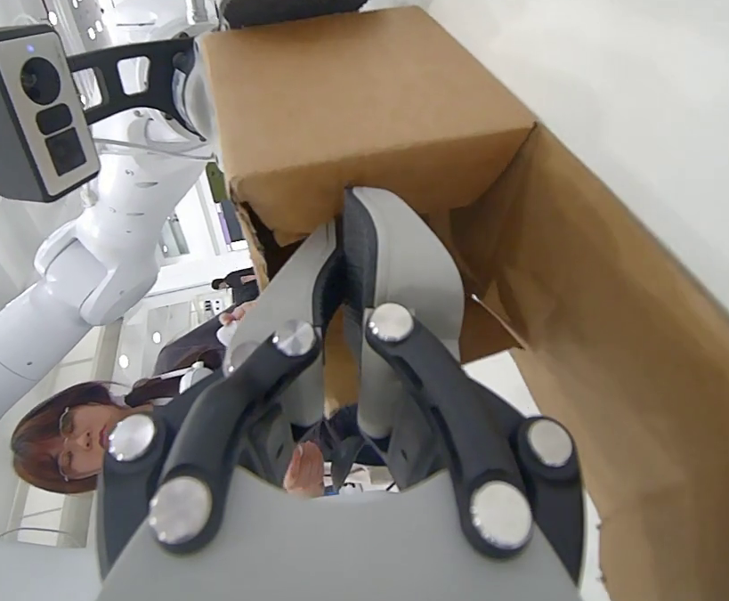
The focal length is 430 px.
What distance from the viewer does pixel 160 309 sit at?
6.070 m

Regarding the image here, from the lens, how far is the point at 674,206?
7.3cm

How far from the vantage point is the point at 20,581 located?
14.84 inches

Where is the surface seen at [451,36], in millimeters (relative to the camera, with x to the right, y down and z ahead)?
(27, -83, 122)

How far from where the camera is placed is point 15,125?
14.5cm

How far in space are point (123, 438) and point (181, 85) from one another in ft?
0.719

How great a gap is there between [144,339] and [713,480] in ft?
20.962

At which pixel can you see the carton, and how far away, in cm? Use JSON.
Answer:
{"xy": [355, 97], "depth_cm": 10.7}

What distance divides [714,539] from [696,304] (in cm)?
4.8

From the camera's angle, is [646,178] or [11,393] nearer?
[646,178]

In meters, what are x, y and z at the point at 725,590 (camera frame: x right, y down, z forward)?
(0.070, 0.057, 0.087)

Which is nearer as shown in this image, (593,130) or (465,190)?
(593,130)

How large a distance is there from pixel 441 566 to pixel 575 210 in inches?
3.04

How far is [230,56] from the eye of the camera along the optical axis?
118mm

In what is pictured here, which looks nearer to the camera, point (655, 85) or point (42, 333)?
point (655, 85)

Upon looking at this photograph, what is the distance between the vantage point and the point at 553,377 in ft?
0.420

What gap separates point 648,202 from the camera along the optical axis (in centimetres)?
7.8

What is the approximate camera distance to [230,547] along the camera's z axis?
60mm
